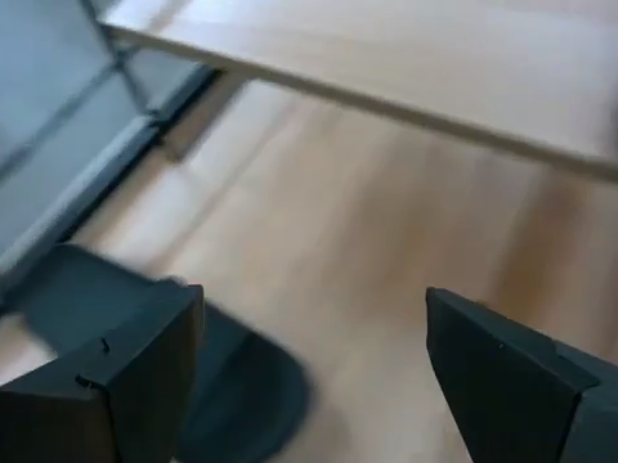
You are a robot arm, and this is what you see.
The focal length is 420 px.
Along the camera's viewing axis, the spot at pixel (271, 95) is 16.9 inches out.
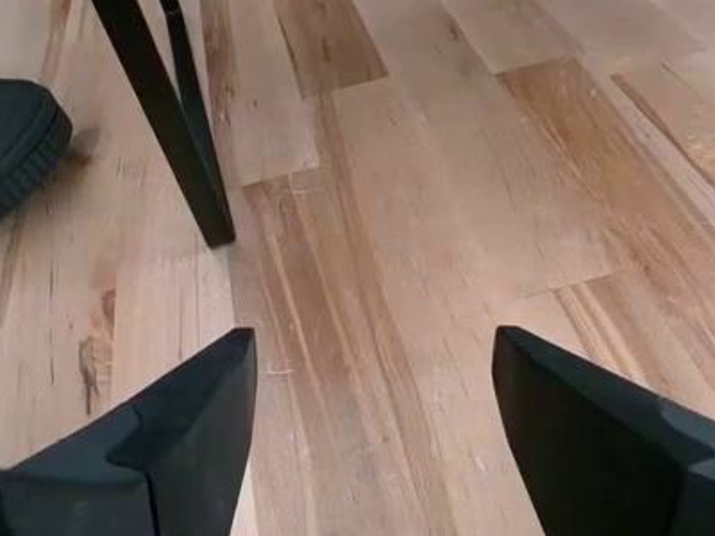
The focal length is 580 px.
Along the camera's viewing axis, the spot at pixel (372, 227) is 8.7 inches out.
